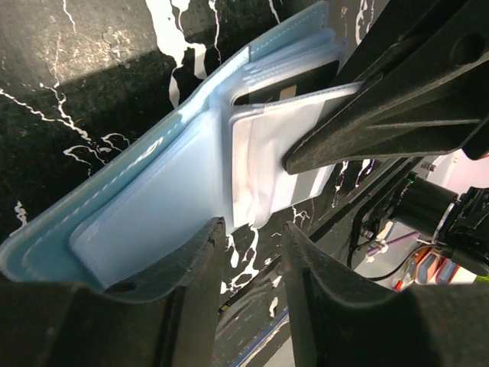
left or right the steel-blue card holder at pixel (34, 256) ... left
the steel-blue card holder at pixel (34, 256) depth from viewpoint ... 109 millimeters
